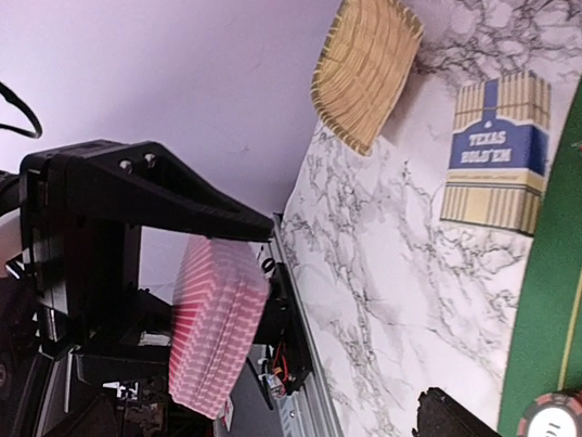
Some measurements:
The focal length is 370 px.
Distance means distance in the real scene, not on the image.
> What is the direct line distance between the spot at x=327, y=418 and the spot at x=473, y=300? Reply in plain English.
Around 21.2 centimetres, point to point.
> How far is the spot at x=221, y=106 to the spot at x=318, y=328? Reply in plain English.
It comes to 34.8 centimetres.
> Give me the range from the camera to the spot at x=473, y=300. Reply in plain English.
21.0 centimetres or so.
